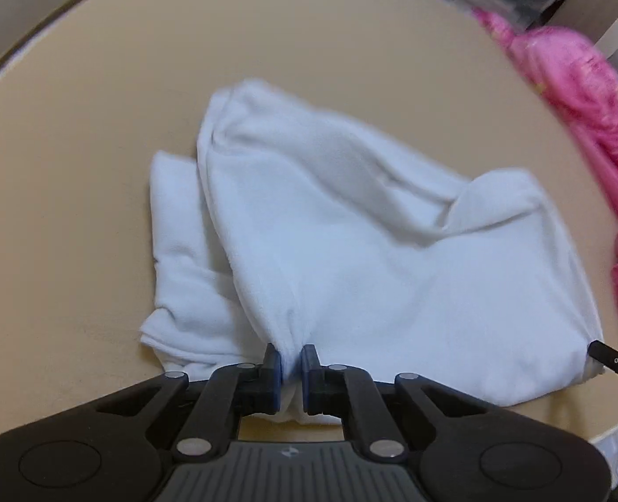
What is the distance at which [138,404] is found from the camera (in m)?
0.075

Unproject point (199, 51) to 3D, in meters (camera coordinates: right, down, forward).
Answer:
(-0.137, -0.269, 0.366)

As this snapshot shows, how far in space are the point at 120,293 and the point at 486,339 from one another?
0.316 m

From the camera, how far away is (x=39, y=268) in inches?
7.83

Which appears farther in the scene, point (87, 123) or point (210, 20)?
point (210, 20)

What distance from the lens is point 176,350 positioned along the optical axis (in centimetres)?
18.7

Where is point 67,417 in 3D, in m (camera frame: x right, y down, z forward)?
(-0.058, 0.039, 0.056)

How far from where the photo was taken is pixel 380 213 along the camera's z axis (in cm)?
26.7

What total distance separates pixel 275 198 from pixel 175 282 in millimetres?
95

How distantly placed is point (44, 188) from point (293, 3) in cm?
56.9

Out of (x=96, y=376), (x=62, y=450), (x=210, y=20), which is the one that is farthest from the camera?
(x=210, y=20)

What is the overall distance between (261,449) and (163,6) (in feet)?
2.064

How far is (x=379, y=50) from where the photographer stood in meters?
0.514

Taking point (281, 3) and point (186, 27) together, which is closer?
point (186, 27)

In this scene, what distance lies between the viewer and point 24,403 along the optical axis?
15.3 cm

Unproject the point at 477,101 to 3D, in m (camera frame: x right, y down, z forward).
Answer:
(0.344, -0.305, 0.558)

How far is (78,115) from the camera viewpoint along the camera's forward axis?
270 mm

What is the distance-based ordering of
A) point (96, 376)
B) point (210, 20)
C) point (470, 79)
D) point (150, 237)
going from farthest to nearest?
point (470, 79) > point (210, 20) > point (150, 237) > point (96, 376)

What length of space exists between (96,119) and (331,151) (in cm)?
24.4

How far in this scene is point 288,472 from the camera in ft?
0.173

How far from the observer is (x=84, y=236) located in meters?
0.223

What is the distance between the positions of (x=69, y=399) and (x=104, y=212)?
0.153 metres
